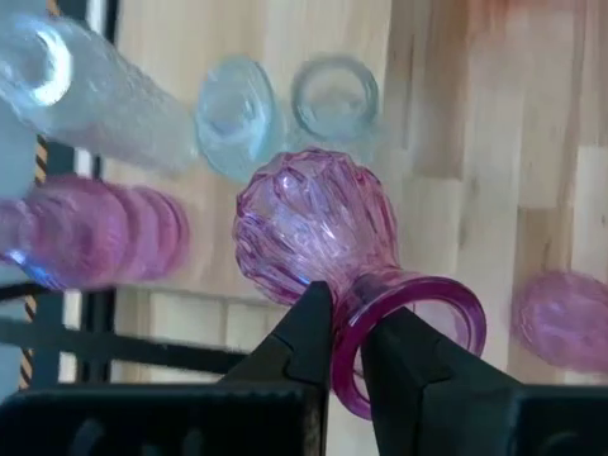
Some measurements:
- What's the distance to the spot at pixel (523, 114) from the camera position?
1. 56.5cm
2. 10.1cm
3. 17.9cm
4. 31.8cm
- 4.
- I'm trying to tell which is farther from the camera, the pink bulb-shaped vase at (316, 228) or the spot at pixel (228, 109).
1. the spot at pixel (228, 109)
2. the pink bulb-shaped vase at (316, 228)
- 1.
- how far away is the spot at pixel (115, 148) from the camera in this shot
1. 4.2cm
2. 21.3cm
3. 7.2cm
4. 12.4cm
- 2.
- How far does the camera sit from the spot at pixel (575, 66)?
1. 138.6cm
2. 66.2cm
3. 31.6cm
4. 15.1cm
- 3.
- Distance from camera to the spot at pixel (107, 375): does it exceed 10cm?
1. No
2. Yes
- 2.
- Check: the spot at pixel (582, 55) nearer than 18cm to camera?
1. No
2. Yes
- 1.
